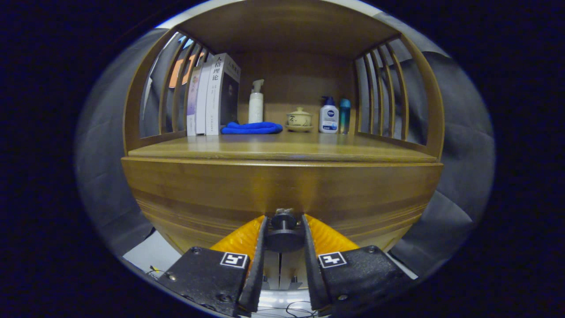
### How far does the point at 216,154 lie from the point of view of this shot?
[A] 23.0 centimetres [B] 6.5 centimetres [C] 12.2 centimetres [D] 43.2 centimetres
[C]

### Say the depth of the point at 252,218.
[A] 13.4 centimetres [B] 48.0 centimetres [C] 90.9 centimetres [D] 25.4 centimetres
[A]

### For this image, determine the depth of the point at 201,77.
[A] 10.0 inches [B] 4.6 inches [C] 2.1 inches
[A]

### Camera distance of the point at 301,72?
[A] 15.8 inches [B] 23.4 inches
[A]

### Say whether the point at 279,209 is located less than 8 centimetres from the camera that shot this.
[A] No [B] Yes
[A]

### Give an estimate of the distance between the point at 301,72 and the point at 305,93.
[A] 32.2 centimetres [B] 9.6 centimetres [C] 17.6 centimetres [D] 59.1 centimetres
[B]

